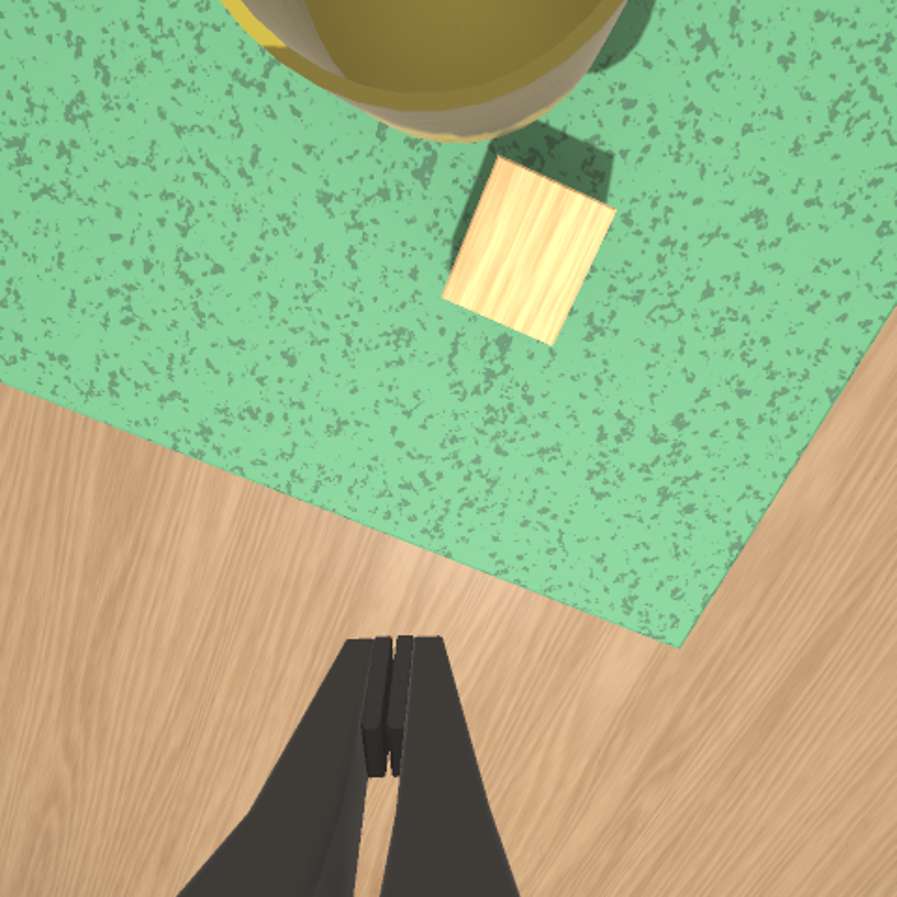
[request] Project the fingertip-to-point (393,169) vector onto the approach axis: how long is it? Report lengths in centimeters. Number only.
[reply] 15
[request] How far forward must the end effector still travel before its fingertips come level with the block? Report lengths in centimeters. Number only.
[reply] 12
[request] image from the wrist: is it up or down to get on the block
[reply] up
